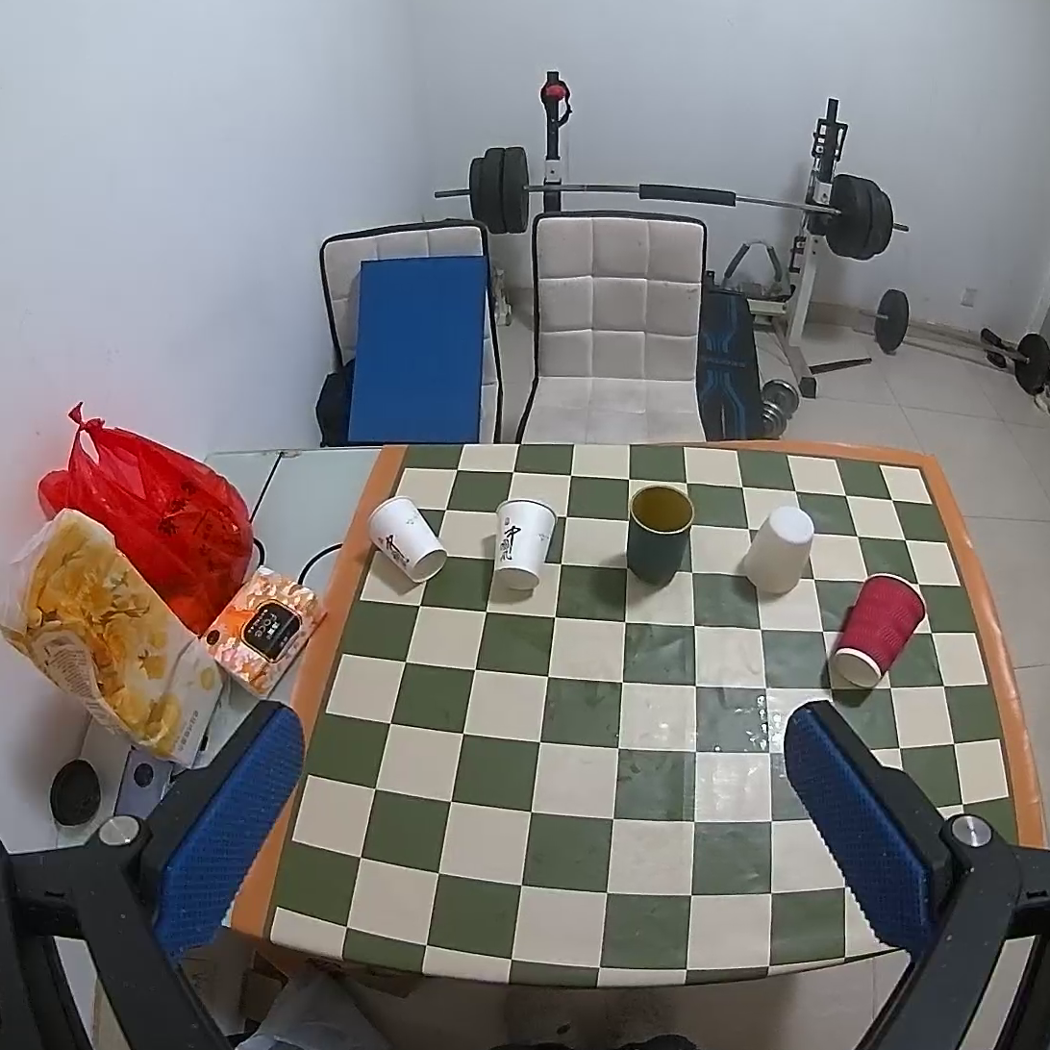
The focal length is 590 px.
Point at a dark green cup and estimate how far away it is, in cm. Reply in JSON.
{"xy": [659, 533], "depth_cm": 61.0}
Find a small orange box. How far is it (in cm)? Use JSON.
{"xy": [268, 625], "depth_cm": 61.2}
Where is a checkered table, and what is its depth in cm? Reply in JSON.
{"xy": [633, 804], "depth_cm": 53.0}
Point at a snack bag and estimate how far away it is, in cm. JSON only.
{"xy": [98, 631], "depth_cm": 43.5}
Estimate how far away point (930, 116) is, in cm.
155.4
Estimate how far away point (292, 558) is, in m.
0.74
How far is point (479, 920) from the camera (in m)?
0.46
